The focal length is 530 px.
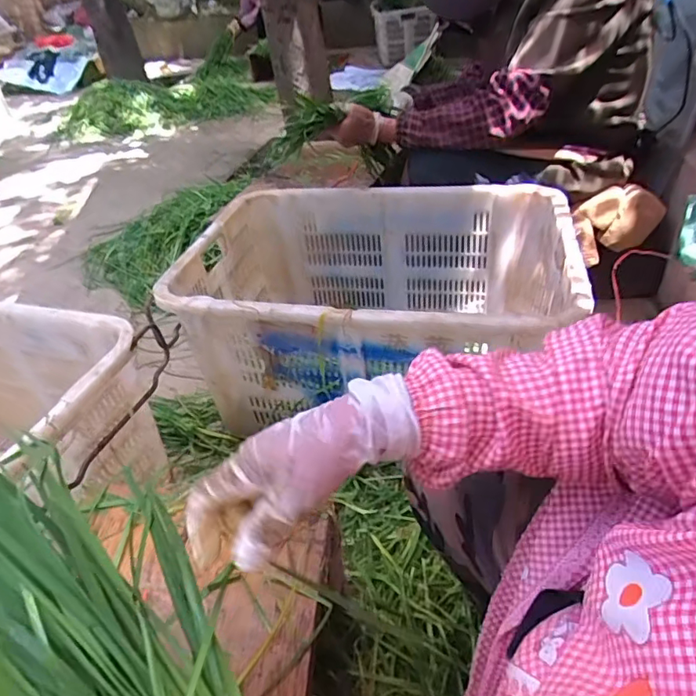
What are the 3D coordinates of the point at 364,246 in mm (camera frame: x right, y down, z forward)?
(36, -217, 1132)

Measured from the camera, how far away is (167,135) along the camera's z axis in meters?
2.465

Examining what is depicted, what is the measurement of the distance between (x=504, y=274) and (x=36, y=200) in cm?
182.6

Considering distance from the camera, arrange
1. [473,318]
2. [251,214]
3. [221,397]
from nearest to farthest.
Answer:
1. [473,318]
2. [221,397]
3. [251,214]

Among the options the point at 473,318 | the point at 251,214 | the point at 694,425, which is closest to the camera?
the point at 694,425

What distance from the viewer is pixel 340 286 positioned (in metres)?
1.203

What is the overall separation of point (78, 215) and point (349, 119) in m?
1.360

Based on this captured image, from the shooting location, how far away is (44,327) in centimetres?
84.4

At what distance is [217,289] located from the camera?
998 mm

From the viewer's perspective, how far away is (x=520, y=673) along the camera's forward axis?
14.21 inches

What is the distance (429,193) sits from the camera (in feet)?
3.358

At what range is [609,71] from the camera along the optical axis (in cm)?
100.1

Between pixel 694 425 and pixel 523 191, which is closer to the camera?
pixel 694 425

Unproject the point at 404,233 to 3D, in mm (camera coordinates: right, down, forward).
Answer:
(116, -235, 1082)

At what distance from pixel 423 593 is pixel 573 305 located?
42.5 cm

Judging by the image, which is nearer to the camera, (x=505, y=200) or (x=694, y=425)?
(x=694, y=425)

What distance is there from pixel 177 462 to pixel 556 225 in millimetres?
801

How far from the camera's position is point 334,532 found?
0.568 metres

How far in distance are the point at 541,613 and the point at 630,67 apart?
104.2 cm

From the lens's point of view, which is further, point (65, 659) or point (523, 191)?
point (523, 191)

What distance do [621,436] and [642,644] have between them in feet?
0.378

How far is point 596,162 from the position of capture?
1.089 metres

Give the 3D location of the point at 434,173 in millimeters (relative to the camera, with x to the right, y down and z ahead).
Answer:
(185, -374, 1131)
